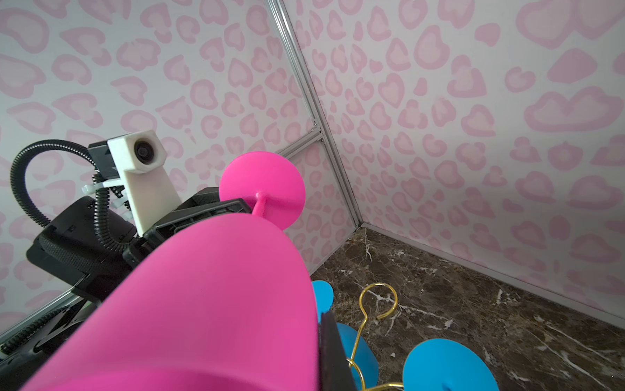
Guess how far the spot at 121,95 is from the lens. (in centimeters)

54.8 centimetres

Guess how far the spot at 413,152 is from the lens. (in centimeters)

60.6 centimetres

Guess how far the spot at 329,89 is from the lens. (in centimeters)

72.0 centimetres

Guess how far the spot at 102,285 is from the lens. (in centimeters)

25.5 centimetres

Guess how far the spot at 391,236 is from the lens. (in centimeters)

82.6 centimetres

